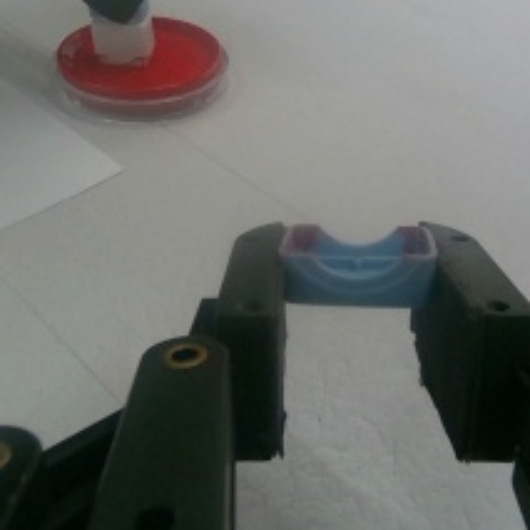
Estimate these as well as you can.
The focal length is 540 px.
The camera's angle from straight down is 42°.
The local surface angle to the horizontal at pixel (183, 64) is 4°.
